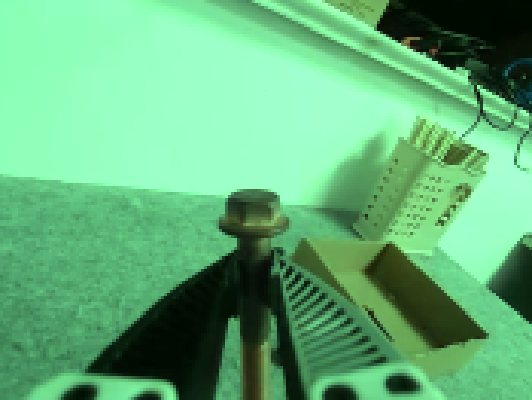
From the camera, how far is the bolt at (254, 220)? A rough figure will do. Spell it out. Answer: eleven centimetres
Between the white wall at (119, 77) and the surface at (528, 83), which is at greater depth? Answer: the surface at (528, 83)
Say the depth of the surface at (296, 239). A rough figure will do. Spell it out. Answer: fifty-three centimetres
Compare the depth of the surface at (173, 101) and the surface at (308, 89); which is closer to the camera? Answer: the surface at (173, 101)
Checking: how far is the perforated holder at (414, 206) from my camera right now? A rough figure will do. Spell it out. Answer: fifty-nine centimetres
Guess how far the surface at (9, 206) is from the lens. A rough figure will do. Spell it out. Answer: thirty-six centimetres
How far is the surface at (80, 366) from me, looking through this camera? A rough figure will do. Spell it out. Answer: twenty-five centimetres
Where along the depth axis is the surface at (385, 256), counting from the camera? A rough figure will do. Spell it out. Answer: fifty-one centimetres
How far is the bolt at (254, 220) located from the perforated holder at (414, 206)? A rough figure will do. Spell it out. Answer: fifty-two centimetres
